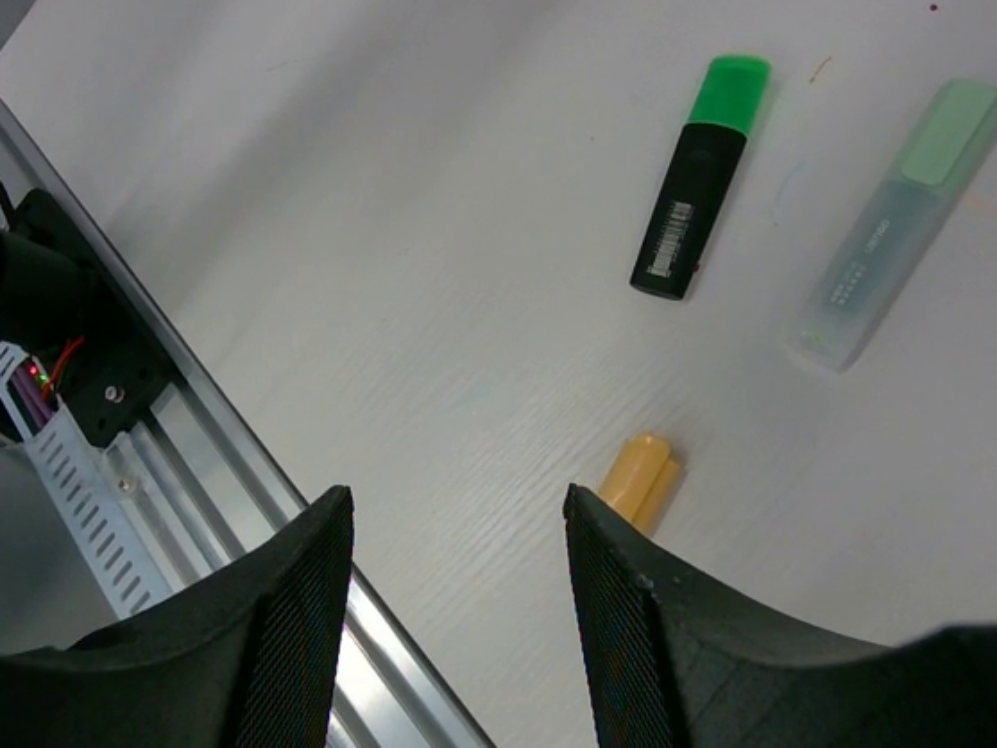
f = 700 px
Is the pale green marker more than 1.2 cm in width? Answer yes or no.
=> Yes.
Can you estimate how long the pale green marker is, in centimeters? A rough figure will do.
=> 12 cm.
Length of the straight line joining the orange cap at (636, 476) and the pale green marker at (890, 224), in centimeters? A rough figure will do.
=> 13 cm.
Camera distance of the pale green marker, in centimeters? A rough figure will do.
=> 26 cm.
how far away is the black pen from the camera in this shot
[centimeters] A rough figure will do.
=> 29 cm.
